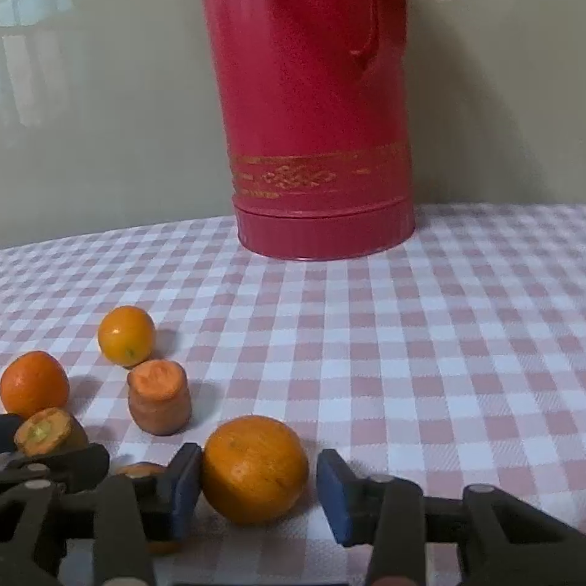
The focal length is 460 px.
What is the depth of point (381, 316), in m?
0.263
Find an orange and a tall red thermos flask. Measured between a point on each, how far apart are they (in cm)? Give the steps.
Orange: pixel (253, 469), depth ≈ 14.4 cm
Tall red thermos flask: pixel (305, 14), depth ≈ 23.6 cm
Offset in the image plane ≈ 25.4 cm
Depth offset = 23.6 - 14.4 = 9.2 cm
Total distance = √(offset in the image plane² + depth offset²) = √(25.4² + 9.2²) = 27.0 cm
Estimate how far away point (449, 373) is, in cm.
21.3
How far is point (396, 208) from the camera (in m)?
0.329
